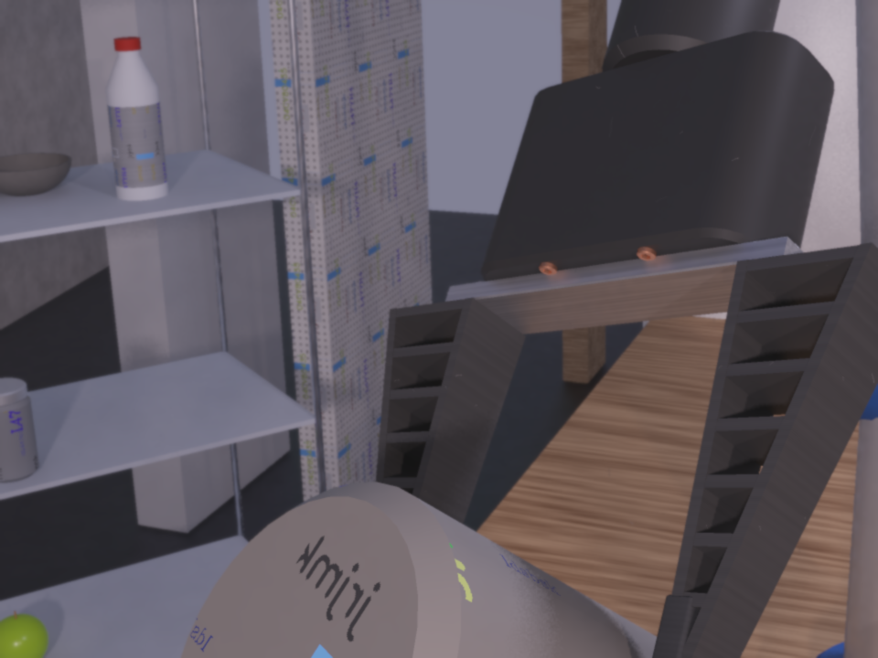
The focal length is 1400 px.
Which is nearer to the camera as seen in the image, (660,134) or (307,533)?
(307,533)

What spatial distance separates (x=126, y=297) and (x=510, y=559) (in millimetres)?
2419

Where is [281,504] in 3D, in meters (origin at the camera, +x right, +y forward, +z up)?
(-0.325, 2.889, -0.361)

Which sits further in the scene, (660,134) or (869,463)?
(869,463)

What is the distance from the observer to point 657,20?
39.3 centimetres

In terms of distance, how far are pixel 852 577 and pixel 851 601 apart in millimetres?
12

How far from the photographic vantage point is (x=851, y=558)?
0.612 metres

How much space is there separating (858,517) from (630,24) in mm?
286

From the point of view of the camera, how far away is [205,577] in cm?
198.1

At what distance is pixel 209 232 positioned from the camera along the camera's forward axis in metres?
2.743

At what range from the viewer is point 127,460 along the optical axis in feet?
5.414

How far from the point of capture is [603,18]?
3.305m

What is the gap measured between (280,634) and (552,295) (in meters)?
0.135

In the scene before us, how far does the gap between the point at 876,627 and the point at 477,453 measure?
0.278 m

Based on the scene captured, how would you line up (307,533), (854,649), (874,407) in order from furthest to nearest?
(854,649) → (874,407) → (307,533)

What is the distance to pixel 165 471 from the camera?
2.742 m

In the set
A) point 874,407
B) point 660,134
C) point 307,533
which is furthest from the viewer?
point 874,407

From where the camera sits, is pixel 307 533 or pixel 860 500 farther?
pixel 860 500

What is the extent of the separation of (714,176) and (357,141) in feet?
6.273

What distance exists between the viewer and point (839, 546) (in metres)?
0.815

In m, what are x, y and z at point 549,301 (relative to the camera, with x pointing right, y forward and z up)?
(0.031, 0.394, 0.008)

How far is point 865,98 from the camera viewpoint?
1.689 ft

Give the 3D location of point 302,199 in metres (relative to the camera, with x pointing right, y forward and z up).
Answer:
(-0.162, 1.663, 0.153)
